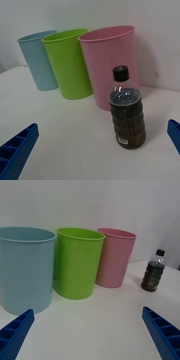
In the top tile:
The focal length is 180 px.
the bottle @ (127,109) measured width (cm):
6
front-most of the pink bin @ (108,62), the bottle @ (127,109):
bottle
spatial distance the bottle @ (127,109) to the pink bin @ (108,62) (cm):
15
